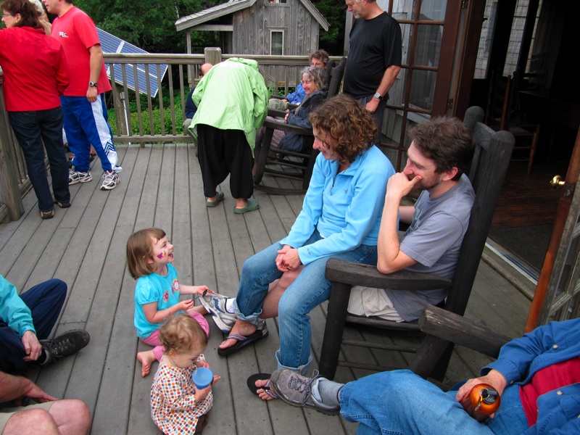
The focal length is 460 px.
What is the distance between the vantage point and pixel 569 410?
1134 mm

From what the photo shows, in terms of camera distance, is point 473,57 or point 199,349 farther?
point 473,57

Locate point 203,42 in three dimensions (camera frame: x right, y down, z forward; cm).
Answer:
(-368, -744, 1967)

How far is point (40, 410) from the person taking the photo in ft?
4.29

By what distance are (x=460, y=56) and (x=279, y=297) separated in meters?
2.32

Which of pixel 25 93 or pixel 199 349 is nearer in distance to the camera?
pixel 199 349

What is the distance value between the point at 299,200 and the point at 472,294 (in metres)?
1.64

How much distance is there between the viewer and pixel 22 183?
12.2 ft

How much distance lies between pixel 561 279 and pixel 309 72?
101 inches

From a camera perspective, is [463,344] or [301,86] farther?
[301,86]

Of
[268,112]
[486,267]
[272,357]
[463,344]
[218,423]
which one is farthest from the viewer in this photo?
[268,112]

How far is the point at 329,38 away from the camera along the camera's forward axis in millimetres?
20250

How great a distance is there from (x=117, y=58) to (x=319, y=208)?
3470mm

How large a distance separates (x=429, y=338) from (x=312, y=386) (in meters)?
0.51

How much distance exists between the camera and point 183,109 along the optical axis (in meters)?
4.74

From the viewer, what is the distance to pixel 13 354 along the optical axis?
169cm

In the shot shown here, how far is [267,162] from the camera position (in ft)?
13.9

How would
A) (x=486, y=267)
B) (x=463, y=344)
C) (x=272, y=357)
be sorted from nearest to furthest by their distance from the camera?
(x=463, y=344)
(x=272, y=357)
(x=486, y=267)

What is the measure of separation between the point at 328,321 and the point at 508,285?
1.47 m

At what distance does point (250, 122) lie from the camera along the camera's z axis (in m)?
3.31

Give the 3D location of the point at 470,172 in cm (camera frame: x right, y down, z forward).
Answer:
(70, -17, 180)

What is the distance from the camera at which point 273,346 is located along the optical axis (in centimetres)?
215

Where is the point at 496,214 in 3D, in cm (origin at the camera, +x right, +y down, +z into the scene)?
(164, -3, 368)
